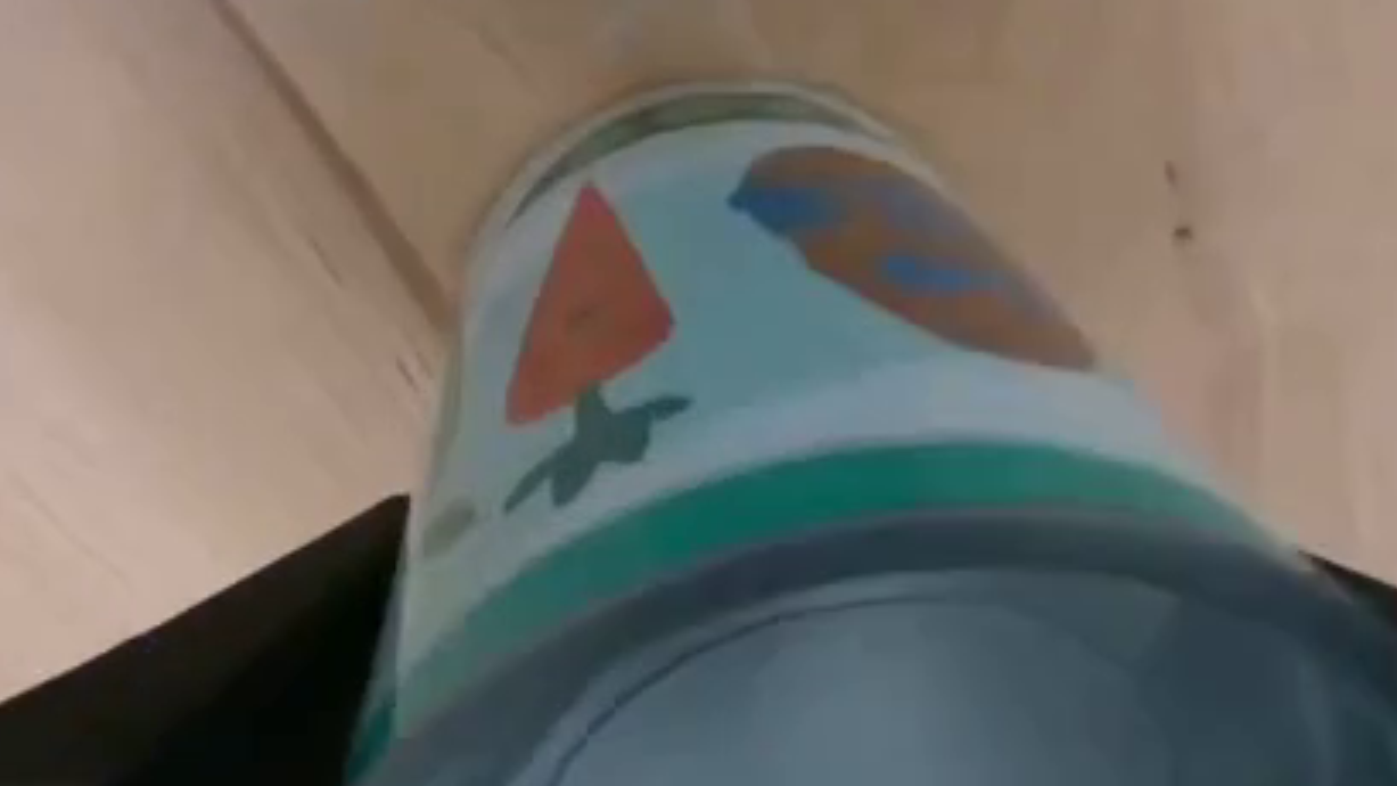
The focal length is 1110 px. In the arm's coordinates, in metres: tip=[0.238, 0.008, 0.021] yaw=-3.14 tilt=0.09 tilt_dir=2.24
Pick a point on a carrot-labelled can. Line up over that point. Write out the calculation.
Carrot-labelled can: at (800, 510)
Spot straight below the gripper: (757, 380)
Gap right in the picture: about -0.007 m (measured in the arm's xy plane; from this camera angle, the point appears right of the landing spot)
Gap up in the picture: about 0.031 m (measured in the arm's xy plane; from this camera angle, the point appears below the landing spot)
Picture right, in the arm's axes = (cos(yaw), sin(yaw)) = (cos(-3.14), sin(-3.14)) = (-1.000, -0.002)
Picture up, in the arm's axes = (-sin(yaw), cos(yaw)) = (0.002, -1.000)
Move = gap right * picture right + gap up * picture up = -0.007 * (-1.000, -0.002) + 0.031 * (0.002, -1.000) = (0.007, -0.031) m
New position = tip + move = (0.238, 0.008) + (0.007, -0.031) = (0.245, -0.023) m
Length of the move = sqrt(0.007^2 + (-0.031)^2) = 0.032 m
Lined up before the move (within 0.02 m)? 0.032 >= 0.02, so no
